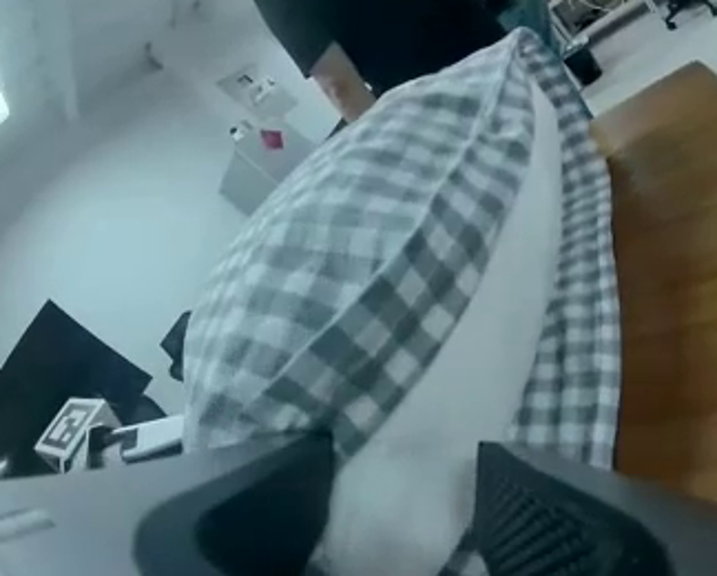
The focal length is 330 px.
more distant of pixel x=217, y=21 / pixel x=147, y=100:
pixel x=217, y=21
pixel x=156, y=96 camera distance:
235 cm
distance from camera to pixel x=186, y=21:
254 cm
